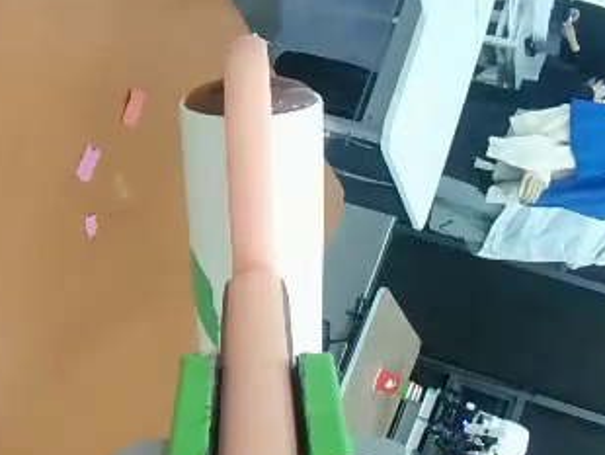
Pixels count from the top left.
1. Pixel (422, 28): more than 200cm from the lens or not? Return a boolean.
false
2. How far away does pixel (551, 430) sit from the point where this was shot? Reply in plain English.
Looks like 444.8cm.
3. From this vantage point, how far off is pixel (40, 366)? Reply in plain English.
I'd estimate 54.4cm.
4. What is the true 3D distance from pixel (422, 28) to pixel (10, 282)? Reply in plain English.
Best guess: 89.4cm.
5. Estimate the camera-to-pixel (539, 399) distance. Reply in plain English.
Roughly 451.3cm from the viewpoint.
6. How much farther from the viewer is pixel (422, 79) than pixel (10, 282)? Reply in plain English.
Roughly 76.7cm.
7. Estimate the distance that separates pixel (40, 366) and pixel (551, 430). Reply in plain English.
Close to 451.9cm.
